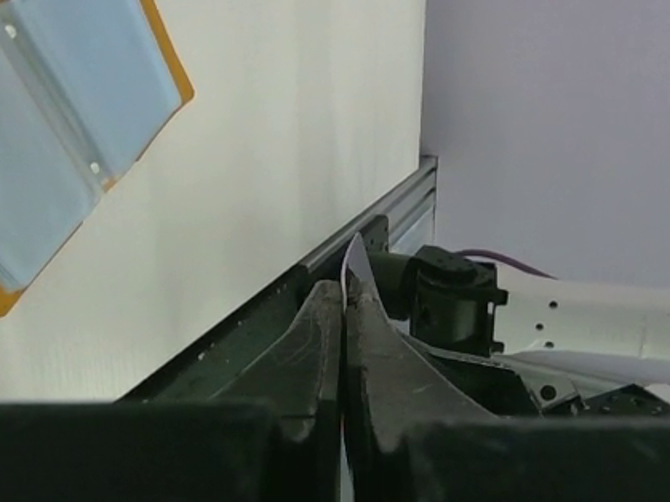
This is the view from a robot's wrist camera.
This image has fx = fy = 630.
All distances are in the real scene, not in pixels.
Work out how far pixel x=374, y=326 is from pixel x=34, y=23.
21.4 cm.
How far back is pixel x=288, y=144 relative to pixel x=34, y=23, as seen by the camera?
22.8 cm.
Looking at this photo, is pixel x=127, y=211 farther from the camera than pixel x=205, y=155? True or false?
False.
